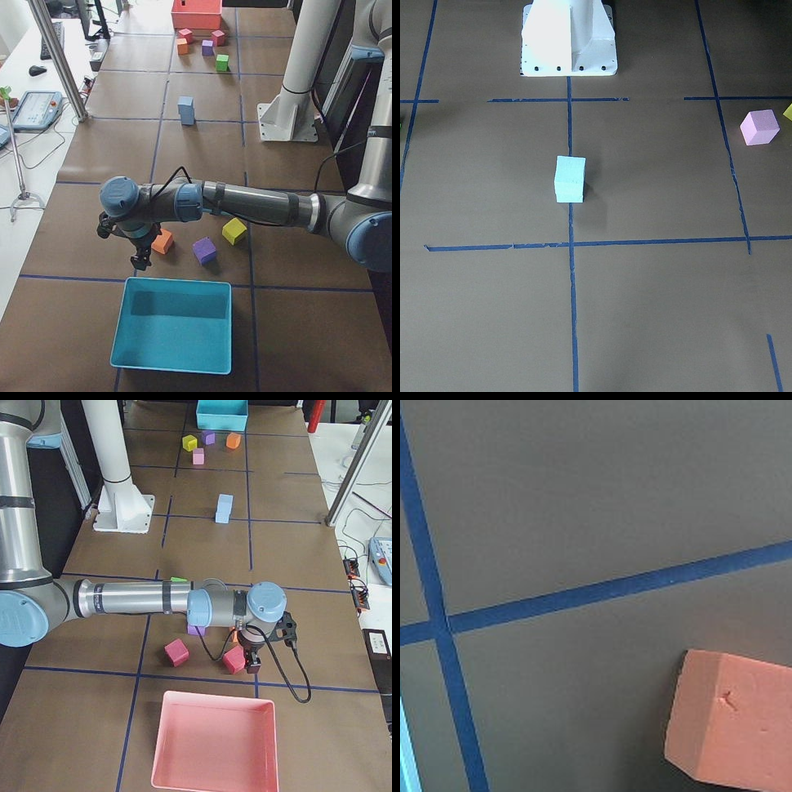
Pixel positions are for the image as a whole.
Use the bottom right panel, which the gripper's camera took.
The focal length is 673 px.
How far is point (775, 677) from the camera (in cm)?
31.2
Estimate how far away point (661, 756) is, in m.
0.370
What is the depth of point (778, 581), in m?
0.369
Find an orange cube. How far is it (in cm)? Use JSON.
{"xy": [756, 724], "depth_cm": 31.2}
